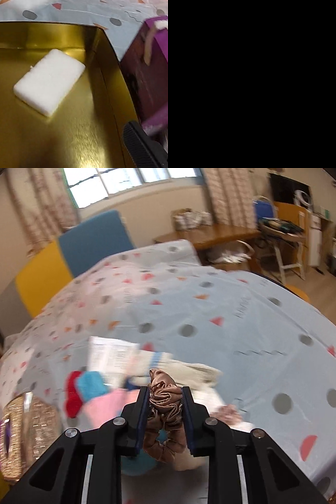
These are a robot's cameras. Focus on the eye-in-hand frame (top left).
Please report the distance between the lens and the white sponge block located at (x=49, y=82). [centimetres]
roughly 22.3 cm
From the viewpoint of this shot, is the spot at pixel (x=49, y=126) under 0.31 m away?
yes
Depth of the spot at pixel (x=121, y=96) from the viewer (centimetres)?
roughly 22.0 cm
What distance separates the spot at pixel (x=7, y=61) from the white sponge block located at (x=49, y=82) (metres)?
roughly 0.087 m
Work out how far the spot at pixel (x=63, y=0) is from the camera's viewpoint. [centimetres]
roughly 40.0 cm
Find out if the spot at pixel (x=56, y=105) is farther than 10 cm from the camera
yes
